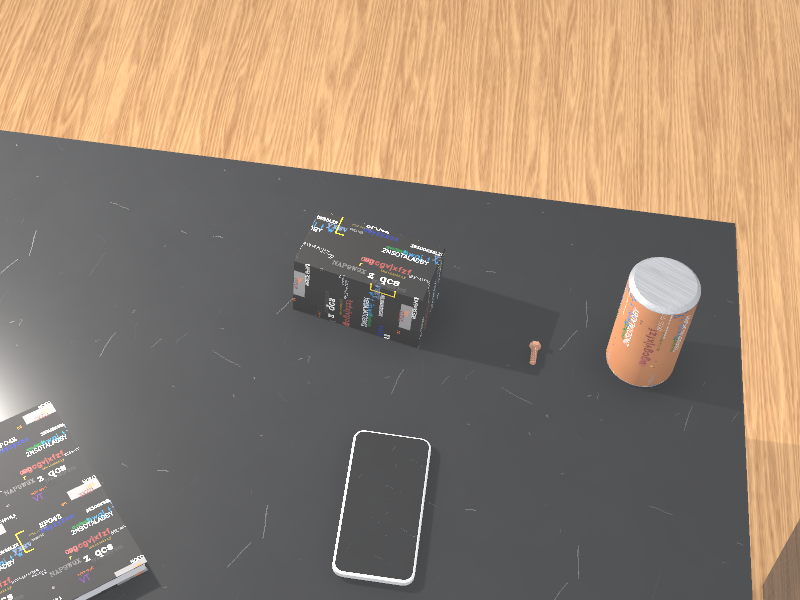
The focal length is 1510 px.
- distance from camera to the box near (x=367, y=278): 1.40 m.
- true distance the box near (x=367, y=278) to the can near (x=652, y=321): 0.26 m.
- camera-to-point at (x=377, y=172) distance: 2.63 m.
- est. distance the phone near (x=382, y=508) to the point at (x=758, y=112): 1.70 m.
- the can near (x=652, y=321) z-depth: 1.36 m.
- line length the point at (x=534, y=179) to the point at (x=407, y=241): 1.25 m.
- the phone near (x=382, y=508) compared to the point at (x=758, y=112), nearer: The phone near (x=382, y=508).
